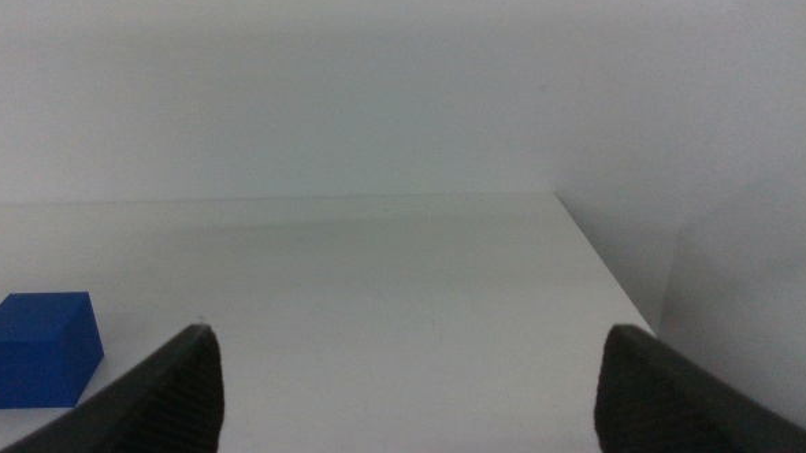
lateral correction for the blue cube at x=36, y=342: left
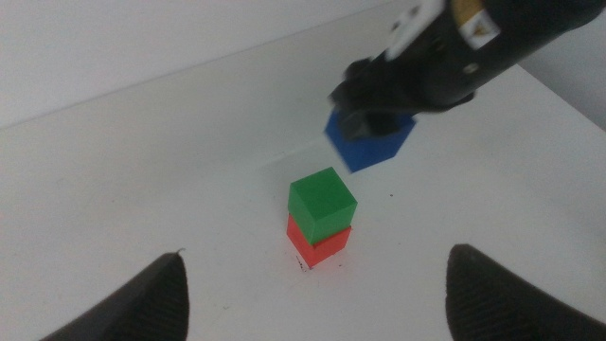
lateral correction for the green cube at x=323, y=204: right
